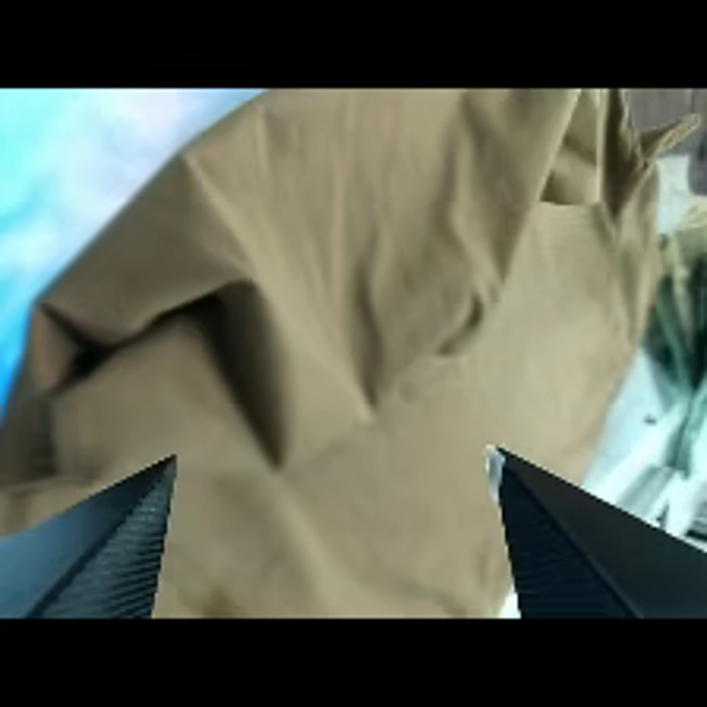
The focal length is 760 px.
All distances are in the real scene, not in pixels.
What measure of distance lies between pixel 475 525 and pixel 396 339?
0.675 ft

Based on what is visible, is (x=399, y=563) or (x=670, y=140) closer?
(x=399, y=563)

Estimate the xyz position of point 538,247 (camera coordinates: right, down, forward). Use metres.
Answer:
(0.158, -0.089, 0.572)

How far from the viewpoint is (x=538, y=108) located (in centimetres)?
52.2

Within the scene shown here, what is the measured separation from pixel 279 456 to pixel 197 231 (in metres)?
0.12

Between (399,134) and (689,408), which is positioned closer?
(399,134)

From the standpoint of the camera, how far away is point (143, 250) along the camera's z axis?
0.984 feet

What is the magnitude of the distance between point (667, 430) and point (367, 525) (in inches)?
23.26

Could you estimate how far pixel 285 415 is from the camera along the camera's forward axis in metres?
0.37

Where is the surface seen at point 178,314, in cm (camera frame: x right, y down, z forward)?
(-6.4, -2.2, 31.9)

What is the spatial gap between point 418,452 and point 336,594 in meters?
0.11

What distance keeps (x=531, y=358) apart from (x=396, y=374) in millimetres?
183

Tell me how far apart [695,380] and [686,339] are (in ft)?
0.22

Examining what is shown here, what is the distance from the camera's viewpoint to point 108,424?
0.30 m

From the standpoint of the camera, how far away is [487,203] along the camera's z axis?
497 mm

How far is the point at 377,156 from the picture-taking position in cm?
40.4

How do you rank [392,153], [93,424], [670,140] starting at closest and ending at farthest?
[93,424] < [392,153] < [670,140]

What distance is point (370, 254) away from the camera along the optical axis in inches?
16.48

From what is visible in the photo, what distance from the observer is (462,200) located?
1.559ft

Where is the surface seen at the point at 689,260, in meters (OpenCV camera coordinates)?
(0.423, -0.123, 0.889)

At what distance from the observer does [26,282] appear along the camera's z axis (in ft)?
0.88

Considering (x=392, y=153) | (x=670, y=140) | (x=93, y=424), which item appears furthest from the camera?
(x=670, y=140)
